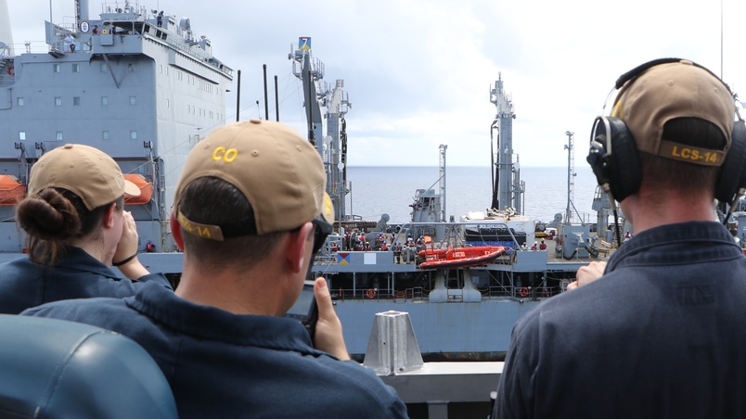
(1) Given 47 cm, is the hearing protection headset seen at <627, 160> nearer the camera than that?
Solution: No.
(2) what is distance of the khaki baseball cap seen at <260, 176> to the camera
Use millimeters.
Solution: Approx. 1048 mm.
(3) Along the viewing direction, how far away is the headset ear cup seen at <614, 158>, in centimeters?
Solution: Approx. 113.9 cm.
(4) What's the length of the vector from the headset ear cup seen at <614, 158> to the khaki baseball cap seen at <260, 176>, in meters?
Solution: Approx. 0.461 m.
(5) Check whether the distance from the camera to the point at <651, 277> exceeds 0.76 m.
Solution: Yes.
